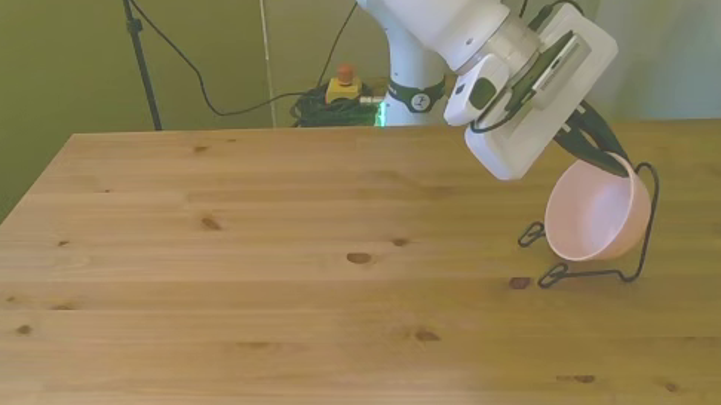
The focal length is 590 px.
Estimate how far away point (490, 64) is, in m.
0.598
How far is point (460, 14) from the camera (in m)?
0.594
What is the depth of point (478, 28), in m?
0.597
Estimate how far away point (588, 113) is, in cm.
63.8
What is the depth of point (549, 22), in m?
0.647
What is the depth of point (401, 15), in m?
0.616
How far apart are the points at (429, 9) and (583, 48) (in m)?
0.180
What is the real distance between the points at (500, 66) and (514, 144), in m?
0.084
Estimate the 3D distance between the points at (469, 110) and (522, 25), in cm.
10.7
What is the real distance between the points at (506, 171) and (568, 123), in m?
0.092
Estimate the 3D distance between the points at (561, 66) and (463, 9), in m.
0.130
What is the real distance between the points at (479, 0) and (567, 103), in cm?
14.5
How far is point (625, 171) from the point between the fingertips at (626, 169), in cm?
1.4
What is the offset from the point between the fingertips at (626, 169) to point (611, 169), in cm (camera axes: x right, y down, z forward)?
-1.8, 0.0, -0.2
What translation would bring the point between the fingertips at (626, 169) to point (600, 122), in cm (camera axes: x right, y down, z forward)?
-3.5, -5.2, -1.2
